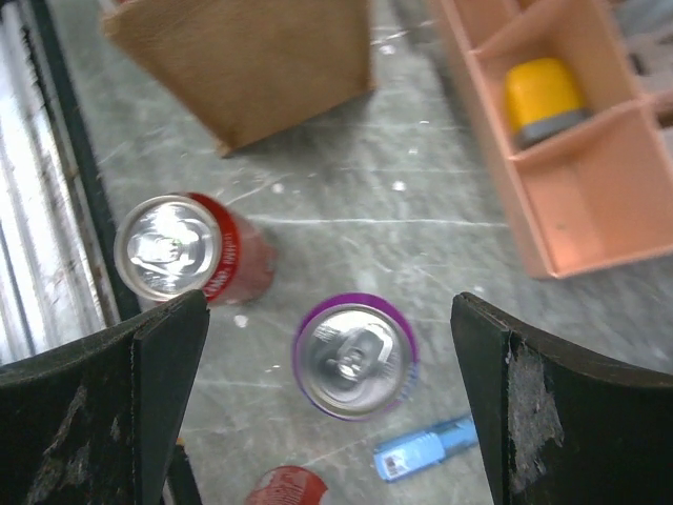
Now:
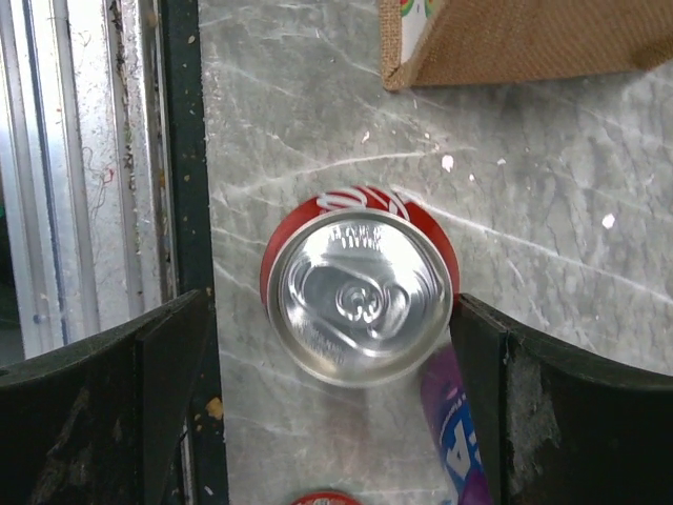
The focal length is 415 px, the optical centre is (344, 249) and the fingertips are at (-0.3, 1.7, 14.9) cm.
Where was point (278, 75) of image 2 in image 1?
[153, 174]
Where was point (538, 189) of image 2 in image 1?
[343, 183]
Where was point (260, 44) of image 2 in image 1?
[138, 161]
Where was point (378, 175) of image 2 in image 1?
[235, 212]
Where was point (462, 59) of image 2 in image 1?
[254, 123]
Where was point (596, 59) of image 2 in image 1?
[334, 94]
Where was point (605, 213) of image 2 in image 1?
[394, 181]
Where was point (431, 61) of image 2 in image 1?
[238, 131]
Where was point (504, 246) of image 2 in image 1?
[337, 228]
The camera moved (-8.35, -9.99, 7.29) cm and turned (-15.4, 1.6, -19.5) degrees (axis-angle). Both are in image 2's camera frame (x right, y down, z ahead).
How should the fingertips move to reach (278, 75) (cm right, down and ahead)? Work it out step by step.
In image 1: (153, 174)
Lens distortion: small
Without the rotation = (153, 174) rotated by (15.4, -1.6, 19.5) degrees = (177, -23)
Disparity in x = 177 − 278 = -101 px
Pixels from centre = 177 − 344 = -167 px
Depth = (focal length × move right − pixels from centre × move ahead) ÷ disparity = (415 × (-8.35) − (-167) × 7.29) ÷ (-101) = (-3465.25 − (-1217.43)) ÷ (-101) = -2247.82 ÷ (-101) = 22.3 cm
Right of the camera = (x − centre x) × depth ÷ focal length = (278 − 344) × 22.3 ÷ 415 = -3.5 cm
Down from the camera = (y − centre y) × depth ÷ focal length = (75 − 249) × 22.3 ÷ 415 = -9.3 cm
Offset = (right, down, depth) − fingertips = (-3.5, -9.3, 22.3) − (-0.3, 1.7, 14.9) = (-3.2, -11.0, 7.4) cm
Would the fingertips close on that exact spot? no
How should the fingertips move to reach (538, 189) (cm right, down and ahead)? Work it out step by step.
In image 1: (343, 183)
Lens distortion: small
Without the rotation = (343, 183) rotated by (15.4, -1.6, 19.5) degrees = (375, 65)
Disparity in x = 375 − 538 = -163 px
Pixels from centre = 375 − 344 = 31 px
Depth = (focal length × move right − pixels from centre × move ahead) ÷ disparity = (415 × (-8.35) − 31 × 7.29) ÷ (-163) = (-3465.25 − 225.99) ÷ (-163) = -3691.24 ÷ (-163) = 22.6 cm
Right of the camera = (x − centre x) × depth ÷ focal length = (538 − 344) × 22.6 ÷ 415 = 10.6 cm
Down from the camera = (y − centre y) × depth ÷ focal length = (189 − 249) × 22.6 ÷ 415 = -3.3 cm
Offset = (right, down, depth) − fingertips = (10.6, -3.3, 22.6) − (-0.3, 1.7, 14.9) = (10.9, -5.0, 7.7) cm
Would the fingertips close on that exact spot? no
